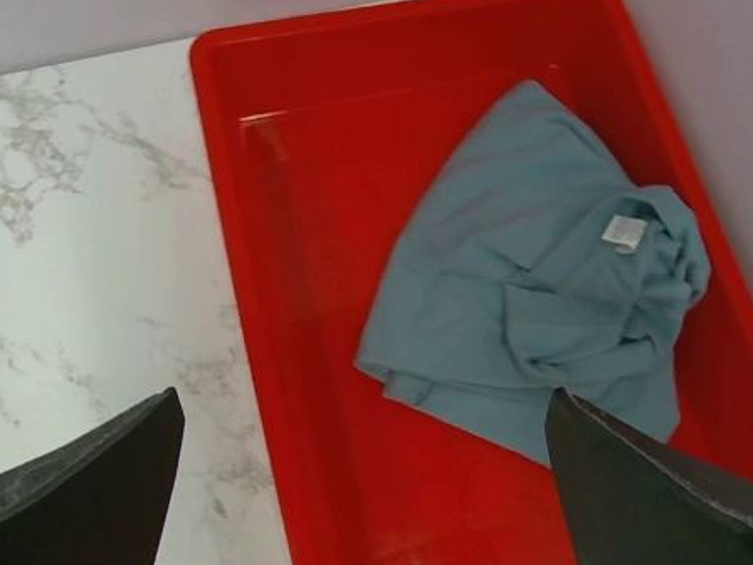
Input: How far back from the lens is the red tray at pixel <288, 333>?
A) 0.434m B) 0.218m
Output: A
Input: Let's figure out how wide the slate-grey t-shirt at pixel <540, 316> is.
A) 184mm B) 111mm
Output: A
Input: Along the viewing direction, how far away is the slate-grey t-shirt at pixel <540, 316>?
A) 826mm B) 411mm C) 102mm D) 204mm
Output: B
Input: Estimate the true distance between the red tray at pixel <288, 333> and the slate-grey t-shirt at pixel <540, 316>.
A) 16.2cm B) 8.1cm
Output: A
